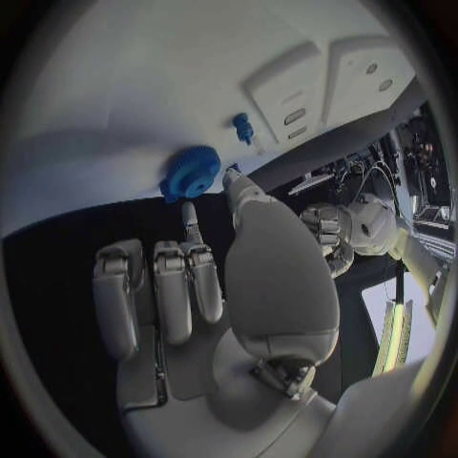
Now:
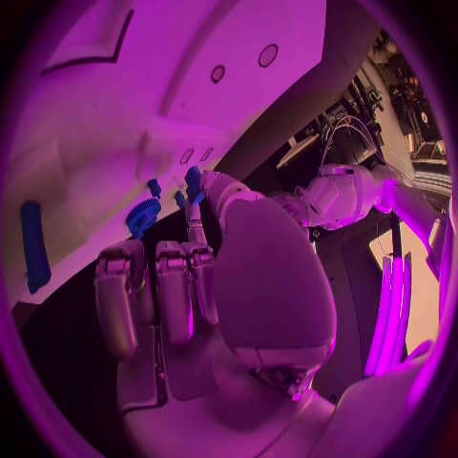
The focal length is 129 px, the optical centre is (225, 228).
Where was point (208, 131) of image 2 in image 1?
[321, 108]
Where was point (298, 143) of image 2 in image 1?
[312, 178]
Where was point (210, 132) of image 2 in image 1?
[320, 111]
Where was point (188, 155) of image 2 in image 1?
[293, 118]
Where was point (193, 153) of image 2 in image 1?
[296, 120]
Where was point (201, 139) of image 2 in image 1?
[312, 112]
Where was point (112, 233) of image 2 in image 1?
[136, 170]
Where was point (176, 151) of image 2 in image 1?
[299, 101]
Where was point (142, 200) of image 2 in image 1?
[206, 142]
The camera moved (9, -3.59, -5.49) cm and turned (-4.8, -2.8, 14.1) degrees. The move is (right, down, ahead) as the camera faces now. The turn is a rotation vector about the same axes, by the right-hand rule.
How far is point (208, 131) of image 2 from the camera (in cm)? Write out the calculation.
In image 1: (321, 108)
Lens distortion: too large to triangulate
Depth ≈ 12.6 cm
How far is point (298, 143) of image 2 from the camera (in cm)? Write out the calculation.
In image 1: (312, 178)
Lens distortion: too large to triangulate
Depth ≈ 117.2 cm
